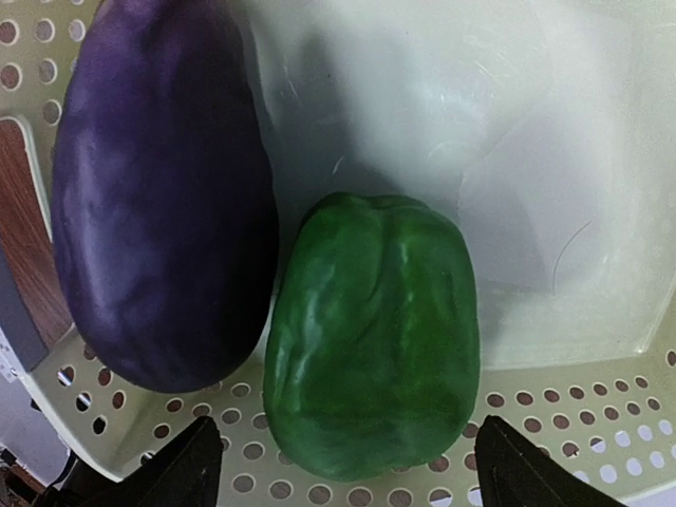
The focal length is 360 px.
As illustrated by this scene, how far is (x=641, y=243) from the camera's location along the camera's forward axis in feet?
0.401

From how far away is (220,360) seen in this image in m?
0.095

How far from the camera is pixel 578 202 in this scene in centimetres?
11.9

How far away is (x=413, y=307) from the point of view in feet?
0.273

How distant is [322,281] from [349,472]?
6.2 cm

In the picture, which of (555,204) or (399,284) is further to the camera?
(555,204)

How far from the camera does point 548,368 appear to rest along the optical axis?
6.13 inches

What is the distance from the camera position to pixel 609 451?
11.2 cm

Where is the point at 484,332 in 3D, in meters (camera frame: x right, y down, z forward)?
(0.063, 0.036, 0.150)

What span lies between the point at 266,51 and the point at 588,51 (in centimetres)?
11.5

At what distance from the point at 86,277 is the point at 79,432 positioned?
0.076 metres

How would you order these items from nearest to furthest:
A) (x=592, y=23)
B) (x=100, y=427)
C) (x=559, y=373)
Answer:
1. (x=592, y=23)
2. (x=100, y=427)
3. (x=559, y=373)

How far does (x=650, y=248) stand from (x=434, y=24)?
0.443 feet

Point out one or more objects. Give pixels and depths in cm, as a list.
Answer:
- green pepper [370,338]: 8.4 cm
- pale green perforated basket [549,211]: 12.2 cm
- dark purple eggplant [160,202]: 7.4 cm

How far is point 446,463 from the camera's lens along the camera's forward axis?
120mm

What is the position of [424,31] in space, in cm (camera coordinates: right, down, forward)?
(2.6, -7.2, 10.0)

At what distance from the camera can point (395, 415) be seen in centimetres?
8.8

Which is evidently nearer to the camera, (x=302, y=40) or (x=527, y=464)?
(x=527, y=464)
